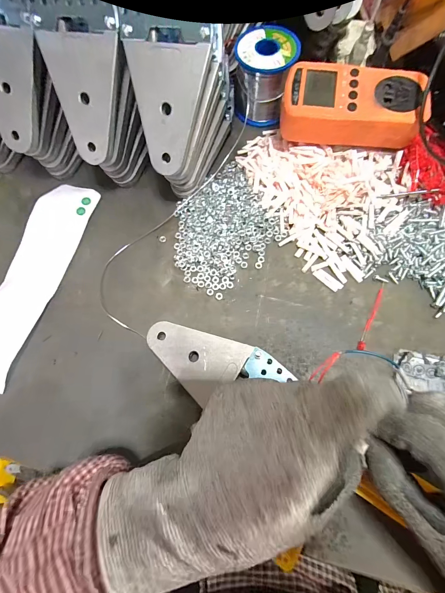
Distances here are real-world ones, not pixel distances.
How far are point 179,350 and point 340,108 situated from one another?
263 mm

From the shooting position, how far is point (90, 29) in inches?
8.15

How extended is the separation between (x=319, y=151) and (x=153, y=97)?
16.7 cm

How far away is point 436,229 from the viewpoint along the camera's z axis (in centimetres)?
26.0

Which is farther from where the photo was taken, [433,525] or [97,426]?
[97,426]

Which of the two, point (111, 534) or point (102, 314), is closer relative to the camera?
point (111, 534)

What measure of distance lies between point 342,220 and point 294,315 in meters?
0.111

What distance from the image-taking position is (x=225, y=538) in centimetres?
12.8

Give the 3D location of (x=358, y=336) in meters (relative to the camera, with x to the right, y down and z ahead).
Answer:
(0.128, 0.037, 0.254)

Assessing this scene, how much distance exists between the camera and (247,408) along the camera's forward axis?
0.139m

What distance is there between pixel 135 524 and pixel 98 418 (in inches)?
4.75

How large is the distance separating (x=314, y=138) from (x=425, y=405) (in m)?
0.244

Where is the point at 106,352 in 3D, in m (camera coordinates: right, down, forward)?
(-0.112, 0.053, 0.260)

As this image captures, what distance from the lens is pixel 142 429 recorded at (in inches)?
9.38

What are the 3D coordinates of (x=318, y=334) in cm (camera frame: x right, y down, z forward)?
(9.1, 3.6, 25.7)

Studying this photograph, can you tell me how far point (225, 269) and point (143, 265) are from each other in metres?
0.085

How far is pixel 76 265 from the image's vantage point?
28.3 centimetres

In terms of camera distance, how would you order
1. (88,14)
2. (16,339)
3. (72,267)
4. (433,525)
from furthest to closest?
(72,267) > (16,339) > (88,14) > (433,525)

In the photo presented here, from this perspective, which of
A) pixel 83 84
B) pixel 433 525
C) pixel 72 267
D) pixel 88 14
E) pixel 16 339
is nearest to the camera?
pixel 433 525

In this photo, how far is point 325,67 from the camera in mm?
255

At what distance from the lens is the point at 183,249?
0.281 m

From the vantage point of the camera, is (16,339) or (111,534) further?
(16,339)

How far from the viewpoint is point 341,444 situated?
0.372ft
